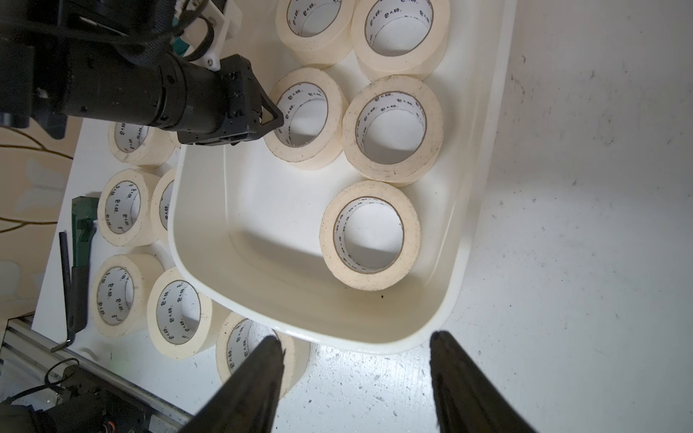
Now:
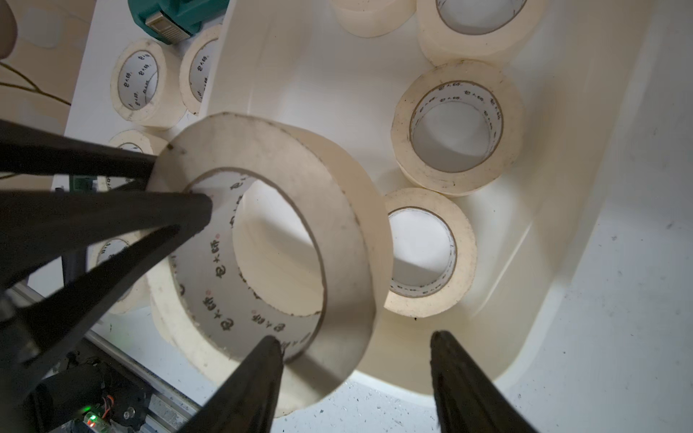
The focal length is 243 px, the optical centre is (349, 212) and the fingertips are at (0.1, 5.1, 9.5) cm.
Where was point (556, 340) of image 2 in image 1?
[503, 296]
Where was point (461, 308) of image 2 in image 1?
[416, 278]
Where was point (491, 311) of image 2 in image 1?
[438, 275]
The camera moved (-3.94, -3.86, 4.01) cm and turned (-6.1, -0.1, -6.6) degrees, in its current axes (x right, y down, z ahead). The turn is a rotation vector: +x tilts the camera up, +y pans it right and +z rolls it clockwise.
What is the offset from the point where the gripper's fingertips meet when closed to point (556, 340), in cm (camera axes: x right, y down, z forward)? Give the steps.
Match in image 1: (503, 296)
Lens distortion: small
Corrected for the turn = (503, 296) rotated by (6.1, 0.1, 6.6) degrees = (490, 284)
Parallax in x = 490 - 556 = -66 px
Pixels from centre = 490 - 349 = 141 px
Depth = (focal length × move right - pixels from centre × move ahead) / parallax = (243 × (-3.94) - 141 × 4.01) / (-66) = (-957.42 - 565.41) / (-66) = -1522.83 / (-66) = 23.1 cm
Right of the camera ≈ 19.7 cm
Down from the camera ≈ 11.4 cm
Offset = (right, down, depth) - fingertips = (19.7, 11.4, 23.1) - (0.1, 5.1, 9.5) = (19.6, 6.3, 13.6) cm
Between the fingers? no
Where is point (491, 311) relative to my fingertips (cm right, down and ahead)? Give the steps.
Match in image 1: (438, 275)
Lens distortion: small
Corrected for the turn = (438, 275) rotated by (6.1, 0.1, 6.6) degrees = (430, 258)
Parallax in x = 430 - 491 = -61 px
Pixels from centre = 430 - 349 = 81 px
Depth = (focal length × move right - pixels from centre × move ahead) / parallax = (243 × (-3.94) - 81 × 4.01) / (-61) = (-957.42 - 324.81) / (-61) = -1282.23 / (-61) = 21.0 cm
Right of the camera ≈ 12.2 cm
Down from the camera ≈ 7.9 cm
Offset = (right, down, depth) - fingertips = (12.2, 7.9, 21.0) - (0.1, 5.1, 9.5) = (12.1, 2.8, 11.5) cm
Between the fingers? no
